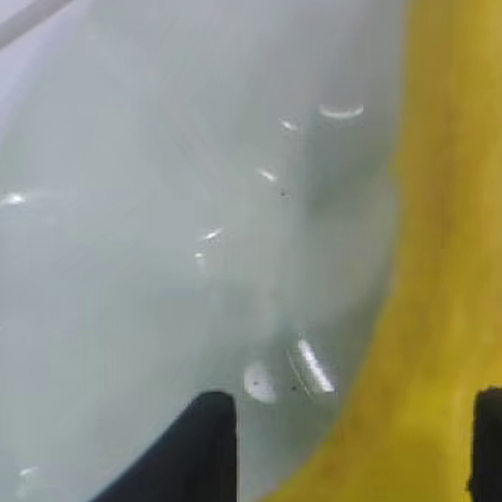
<question>With pixel columns counted from the left edge, is the pale green plate at (145, 213)'s column minus the centre column positive or negative?
A) positive B) negative</question>
<answer>B</answer>
<question>Because of the pale green plate at (145, 213), which side of the frame is the risky lane, right or left?
A) right B) left</question>
<answer>B</answer>
